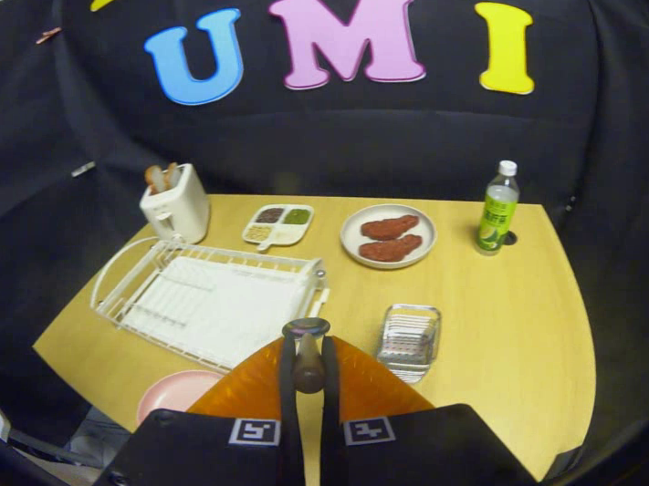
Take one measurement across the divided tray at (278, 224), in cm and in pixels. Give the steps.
Real span ≈ 16.2 cm
Edges: (245, 227), (308, 227)
Apparent span = 308 - 245 = 63 px
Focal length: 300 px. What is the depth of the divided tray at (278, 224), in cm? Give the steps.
Depth = focal length × real span / apparent span = 300 × 16.2 / 63 = 77.1 cm
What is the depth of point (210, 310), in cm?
52.1
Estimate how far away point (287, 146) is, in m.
0.837
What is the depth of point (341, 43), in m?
0.613
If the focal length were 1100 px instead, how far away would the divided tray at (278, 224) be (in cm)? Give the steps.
Depth = focal length × real span / apparent span = 1100 × 16.2 / 63 = 282.9 cm
